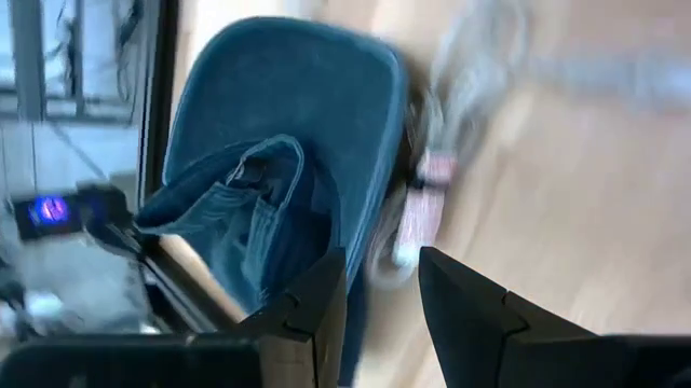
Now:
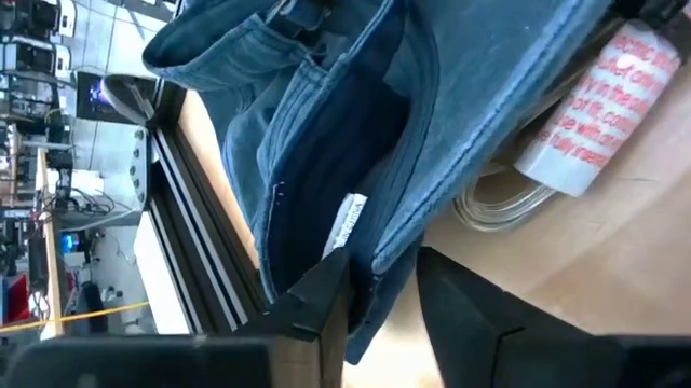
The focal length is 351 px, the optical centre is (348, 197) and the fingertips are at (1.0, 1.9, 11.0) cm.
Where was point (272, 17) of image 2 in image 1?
[229, 181]
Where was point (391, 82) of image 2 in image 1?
[315, 208]
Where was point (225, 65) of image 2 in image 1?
[202, 216]
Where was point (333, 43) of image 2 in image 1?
[272, 183]
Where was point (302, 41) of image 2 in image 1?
[252, 187]
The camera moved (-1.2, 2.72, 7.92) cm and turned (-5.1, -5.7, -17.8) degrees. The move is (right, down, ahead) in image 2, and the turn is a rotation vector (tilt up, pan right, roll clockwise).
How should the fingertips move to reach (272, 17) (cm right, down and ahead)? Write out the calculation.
In image 1: (229, 181)
Lens distortion: small
Without the rotation = (229, 181) rotated by (5.1, 5.7, 17.8) degrees = (280, 121)
Parallax in y = 121 − 17 = 104 px
Pixels from centre = 121 − 197 = -76 px
Depth = (focal length × move down − pixels from centre × move ahead) / parallax = (351 × 2.72 − (-76) × 7.92) / 104 = (954.72 − (-601.92)) / 104 = 1556.64 / 104 = 15.0 cm
Right of the camera = (x − centre x) × depth / focal length = (272 − 348) × 15.0 / 351 = -3.2 cm
Down from the camera = (y − centre y) × depth / focal length = (17 − 197) × 15.0 / 351 = -7.7 cm
From the fingertips = (right, down, depth) − fingertips = (-3.2, -7.7, 15.0) − (1.0, 1.9, 11.0) = (-4.2, -9.6, 4.0) cm
Is that point where the fingertips would close? no
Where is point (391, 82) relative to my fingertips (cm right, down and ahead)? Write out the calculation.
In image 1: (315, 208)
Lens distortion: small
Without the rotation = (315, 208) rotated by (5.1, 5.7, 17.8) degrees = (352, 172)
Parallax in y = 172 − 82 = 90 px
Pixels from centre = 172 − 197 = -25 px
Depth = (focal length × move down − pixels from centre × move ahead) / parallax = (351 × 2.72 − (-25) × 7.92) / 90 = (954.72 − (-198)) / 90 = 1152.72 / 90 = 12.8 cm
Right of the camera = (x − centre x) × depth / focal length = (391 − 348) × 12.8 / 351 = 1.6 cm
Down from the camera = (y − centre y) × depth / focal length = (82 − 197) × 12.8 / 351 = -4.2 cm
From the fingertips = (right, down, depth) − fingertips = (1.6, -4.2, 12.8) − (1.0, 1.9, 11.0) = (0.6, -6.1, 1.8) cm
Is that point where the fingertips would close? no
